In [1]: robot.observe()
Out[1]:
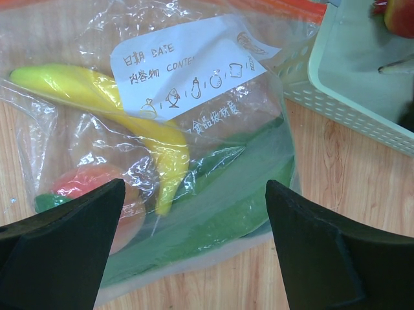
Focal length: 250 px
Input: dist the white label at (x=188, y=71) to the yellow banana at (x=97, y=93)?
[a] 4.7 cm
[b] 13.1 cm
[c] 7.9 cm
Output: c
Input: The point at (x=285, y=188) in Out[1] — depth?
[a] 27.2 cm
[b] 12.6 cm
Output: b
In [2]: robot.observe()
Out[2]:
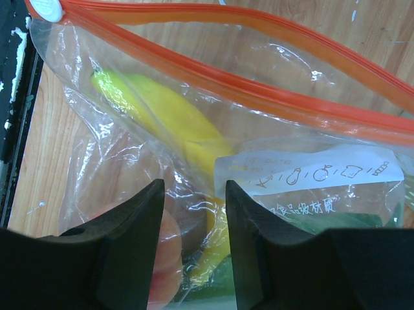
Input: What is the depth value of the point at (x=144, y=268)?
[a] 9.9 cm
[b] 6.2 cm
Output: a
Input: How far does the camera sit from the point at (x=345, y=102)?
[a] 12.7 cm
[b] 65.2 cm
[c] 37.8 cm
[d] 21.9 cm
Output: d
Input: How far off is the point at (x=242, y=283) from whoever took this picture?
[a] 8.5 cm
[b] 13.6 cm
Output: a
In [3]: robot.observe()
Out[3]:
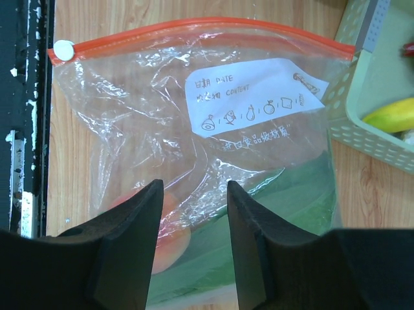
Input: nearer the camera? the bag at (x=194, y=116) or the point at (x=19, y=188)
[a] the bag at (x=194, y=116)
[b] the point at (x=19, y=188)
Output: a
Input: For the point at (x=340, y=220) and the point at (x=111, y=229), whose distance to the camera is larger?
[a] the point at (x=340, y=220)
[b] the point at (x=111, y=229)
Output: a
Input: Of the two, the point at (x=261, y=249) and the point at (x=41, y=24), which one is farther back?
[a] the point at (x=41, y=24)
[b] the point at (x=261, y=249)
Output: a
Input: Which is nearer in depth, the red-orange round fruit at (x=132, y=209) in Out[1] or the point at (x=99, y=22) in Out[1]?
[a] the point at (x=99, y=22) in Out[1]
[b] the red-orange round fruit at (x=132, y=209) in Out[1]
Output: b
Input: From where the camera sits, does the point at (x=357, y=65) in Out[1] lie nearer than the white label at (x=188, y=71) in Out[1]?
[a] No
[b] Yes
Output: a
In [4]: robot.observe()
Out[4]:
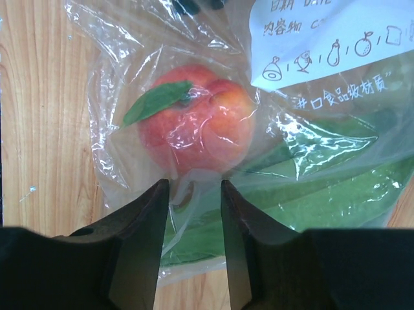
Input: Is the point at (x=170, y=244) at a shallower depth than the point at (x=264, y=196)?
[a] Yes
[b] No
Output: a
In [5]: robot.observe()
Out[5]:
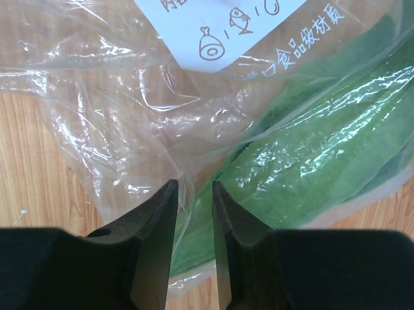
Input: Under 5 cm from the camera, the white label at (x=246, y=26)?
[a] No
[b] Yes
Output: a
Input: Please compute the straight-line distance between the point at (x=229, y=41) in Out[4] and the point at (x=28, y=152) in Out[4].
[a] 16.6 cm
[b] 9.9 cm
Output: a
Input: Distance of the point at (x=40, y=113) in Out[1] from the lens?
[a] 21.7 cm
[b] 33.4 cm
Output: a
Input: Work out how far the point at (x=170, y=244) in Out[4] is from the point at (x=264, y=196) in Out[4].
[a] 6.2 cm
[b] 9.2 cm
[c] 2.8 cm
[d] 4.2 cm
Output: b
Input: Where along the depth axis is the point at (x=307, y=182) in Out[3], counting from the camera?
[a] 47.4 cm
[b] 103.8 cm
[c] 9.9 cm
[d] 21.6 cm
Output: d
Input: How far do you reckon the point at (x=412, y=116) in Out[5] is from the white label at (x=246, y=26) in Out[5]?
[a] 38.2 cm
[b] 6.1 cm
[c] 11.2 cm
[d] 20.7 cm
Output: c
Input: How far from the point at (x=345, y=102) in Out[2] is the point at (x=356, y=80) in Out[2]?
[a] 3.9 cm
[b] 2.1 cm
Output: b
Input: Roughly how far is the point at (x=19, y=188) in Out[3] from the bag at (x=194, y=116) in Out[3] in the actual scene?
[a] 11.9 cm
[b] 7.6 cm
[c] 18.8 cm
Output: c
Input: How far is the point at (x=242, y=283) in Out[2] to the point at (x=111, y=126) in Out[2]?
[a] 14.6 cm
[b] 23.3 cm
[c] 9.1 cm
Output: a
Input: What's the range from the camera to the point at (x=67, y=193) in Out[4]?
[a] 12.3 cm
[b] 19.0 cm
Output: b
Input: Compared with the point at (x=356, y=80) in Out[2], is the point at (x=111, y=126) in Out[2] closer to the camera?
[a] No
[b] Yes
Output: b
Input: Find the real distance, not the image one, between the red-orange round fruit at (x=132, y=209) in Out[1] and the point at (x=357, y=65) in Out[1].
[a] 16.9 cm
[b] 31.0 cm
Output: b
